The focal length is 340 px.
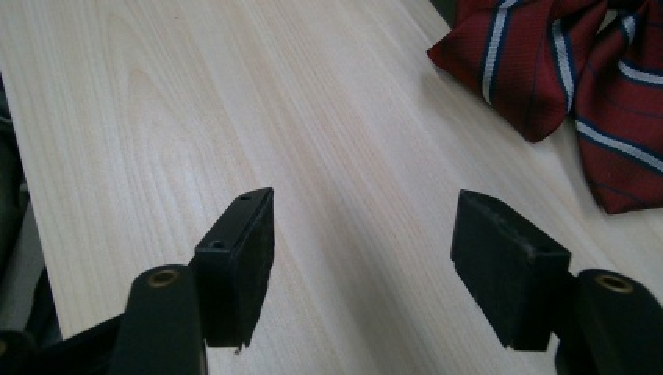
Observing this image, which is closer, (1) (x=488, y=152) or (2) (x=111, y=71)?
(1) (x=488, y=152)

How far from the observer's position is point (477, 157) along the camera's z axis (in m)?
0.16

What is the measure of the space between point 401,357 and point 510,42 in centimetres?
13.6

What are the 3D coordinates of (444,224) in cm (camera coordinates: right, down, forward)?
(5.1, 1.7, 15.2)

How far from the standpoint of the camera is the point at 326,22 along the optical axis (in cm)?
18.3

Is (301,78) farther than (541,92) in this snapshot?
Yes

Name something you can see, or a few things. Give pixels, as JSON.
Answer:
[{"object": "red striped tie", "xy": [577, 86]}]

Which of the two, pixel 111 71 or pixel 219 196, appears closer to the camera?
pixel 219 196

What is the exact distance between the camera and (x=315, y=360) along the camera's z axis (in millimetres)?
141

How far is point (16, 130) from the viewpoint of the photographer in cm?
17.9

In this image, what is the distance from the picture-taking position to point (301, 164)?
164 millimetres

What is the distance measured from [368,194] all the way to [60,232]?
149mm

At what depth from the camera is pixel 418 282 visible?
147mm

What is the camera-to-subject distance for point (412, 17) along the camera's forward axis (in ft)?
0.59

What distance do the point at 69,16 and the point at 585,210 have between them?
0.955ft

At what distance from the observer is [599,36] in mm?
147

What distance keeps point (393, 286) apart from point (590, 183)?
0.329 ft

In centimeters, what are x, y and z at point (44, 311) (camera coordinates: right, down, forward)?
(-17.9, 7.8, 21.1)
